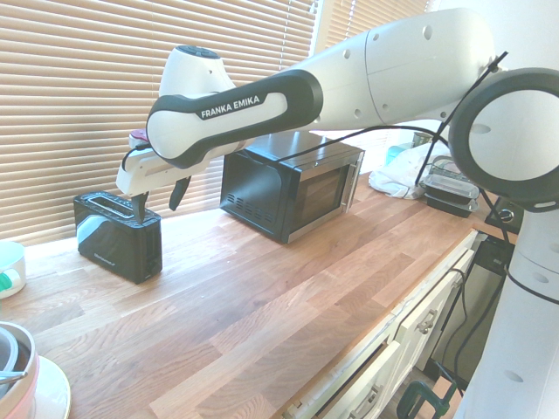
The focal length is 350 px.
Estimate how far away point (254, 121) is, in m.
0.403
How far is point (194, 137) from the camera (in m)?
0.441
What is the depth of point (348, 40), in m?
0.383
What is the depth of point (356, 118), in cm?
39.3
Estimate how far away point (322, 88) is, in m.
0.377
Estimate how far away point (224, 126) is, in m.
0.420
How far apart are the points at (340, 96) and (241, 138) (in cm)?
12.5
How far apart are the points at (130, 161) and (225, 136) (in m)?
0.227
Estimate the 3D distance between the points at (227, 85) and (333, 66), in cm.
20.8
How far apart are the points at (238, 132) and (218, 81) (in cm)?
15.3
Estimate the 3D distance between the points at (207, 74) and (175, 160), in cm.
15.0
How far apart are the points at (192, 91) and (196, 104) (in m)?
0.123
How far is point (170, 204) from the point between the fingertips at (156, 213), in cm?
4.0
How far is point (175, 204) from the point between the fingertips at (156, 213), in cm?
4.4
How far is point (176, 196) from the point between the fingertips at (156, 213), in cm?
5.4
